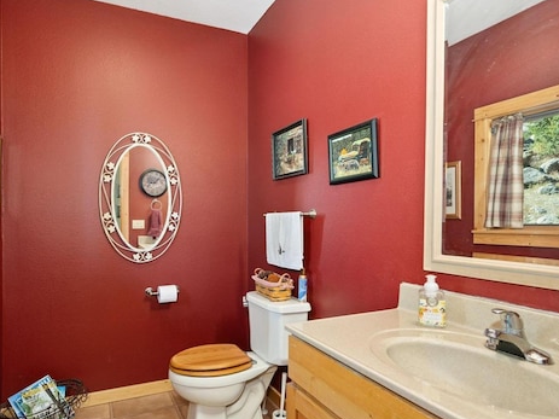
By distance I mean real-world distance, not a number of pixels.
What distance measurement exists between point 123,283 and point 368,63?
191cm

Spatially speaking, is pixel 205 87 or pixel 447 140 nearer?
pixel 447 140

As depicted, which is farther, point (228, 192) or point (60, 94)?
point (228, 192)

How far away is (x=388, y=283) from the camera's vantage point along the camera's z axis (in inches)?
57.6

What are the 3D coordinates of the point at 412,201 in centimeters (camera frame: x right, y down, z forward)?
(51, -3, 139)

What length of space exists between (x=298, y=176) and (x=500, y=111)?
1.05m

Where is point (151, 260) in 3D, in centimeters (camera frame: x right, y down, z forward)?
(-88, 35, 227)

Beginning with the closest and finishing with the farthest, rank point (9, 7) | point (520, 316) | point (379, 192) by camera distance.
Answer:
point (520, 316)
point (379, 192)
point (9, 7)

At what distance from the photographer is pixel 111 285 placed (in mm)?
2148

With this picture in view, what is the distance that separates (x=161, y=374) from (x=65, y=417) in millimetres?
622

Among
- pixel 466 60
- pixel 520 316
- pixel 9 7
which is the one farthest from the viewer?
pixel 9 7

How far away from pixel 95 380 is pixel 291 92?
2.22 m

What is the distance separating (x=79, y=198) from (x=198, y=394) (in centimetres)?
141

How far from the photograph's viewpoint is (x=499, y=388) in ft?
3.01

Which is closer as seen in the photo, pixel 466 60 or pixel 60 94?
pixel 466 60

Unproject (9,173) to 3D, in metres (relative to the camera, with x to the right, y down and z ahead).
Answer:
(-1.61, -0.21, 1.91)

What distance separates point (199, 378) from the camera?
1.56 meters

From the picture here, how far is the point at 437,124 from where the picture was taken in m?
1.31

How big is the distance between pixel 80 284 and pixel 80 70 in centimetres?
136

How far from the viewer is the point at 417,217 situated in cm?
137

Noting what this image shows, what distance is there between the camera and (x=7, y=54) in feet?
6.39

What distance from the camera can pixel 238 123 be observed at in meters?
2.62

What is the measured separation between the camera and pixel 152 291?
224 cm
